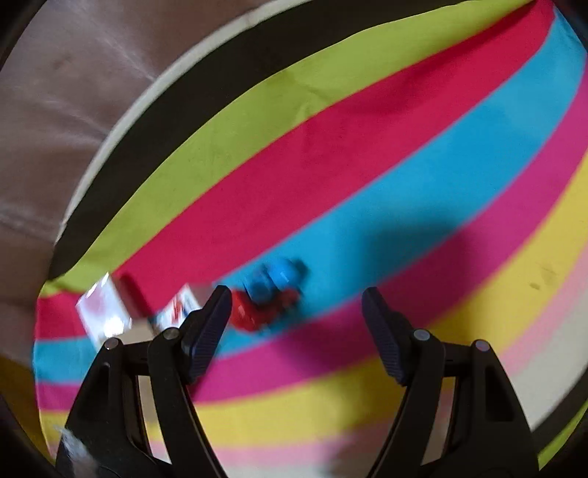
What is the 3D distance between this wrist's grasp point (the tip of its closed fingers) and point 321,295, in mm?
17

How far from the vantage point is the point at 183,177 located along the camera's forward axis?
13.5cm

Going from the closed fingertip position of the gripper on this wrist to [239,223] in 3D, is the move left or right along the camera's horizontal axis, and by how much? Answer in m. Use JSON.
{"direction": "left", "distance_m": 0.039}

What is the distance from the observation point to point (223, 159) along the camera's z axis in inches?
5.23

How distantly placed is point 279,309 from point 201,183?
0.321 ft

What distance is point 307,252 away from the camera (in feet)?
0.481

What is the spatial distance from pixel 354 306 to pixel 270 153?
107 millimetres

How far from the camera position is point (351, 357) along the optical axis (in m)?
0.114

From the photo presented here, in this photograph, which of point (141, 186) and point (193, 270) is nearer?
point (141, 186)

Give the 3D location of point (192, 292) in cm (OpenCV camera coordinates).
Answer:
(-7.3, 4.4, 14.4)

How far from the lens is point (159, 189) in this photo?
137 mm

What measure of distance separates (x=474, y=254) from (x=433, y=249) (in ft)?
0.092

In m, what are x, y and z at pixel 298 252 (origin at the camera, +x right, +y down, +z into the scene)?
(0.002, 0.014, 0.148)

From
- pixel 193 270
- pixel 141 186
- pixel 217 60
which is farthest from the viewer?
pixel 193 270

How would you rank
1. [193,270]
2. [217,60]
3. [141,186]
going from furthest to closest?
[193,270] → [141,186] → [217,60]

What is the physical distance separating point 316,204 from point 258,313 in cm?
8.1

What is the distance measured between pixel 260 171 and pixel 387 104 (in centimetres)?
9.5

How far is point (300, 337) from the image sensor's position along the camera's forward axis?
0.434 ft

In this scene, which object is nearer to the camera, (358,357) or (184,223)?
(358,357)

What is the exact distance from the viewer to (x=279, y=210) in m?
0.146

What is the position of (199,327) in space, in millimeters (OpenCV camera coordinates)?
(-37, 37, 77)

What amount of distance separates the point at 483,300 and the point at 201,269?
19.1 cm

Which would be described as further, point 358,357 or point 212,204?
point 212,204

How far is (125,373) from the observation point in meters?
0.052

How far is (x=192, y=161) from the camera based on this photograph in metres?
0.131

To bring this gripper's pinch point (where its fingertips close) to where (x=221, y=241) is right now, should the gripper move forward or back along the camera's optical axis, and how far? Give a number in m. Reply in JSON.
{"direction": "forward", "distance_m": 0.025}

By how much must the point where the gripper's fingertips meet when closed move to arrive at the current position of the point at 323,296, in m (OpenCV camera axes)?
(0.016, 0.004, 0.007)
